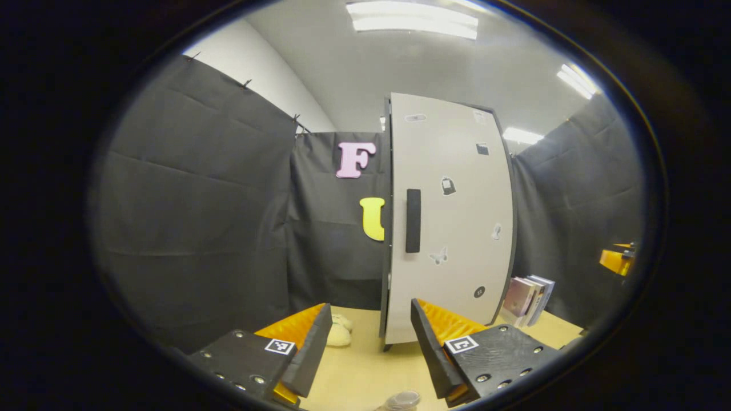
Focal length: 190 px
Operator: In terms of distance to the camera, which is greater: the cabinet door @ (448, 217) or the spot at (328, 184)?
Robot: spot at (328, 184)
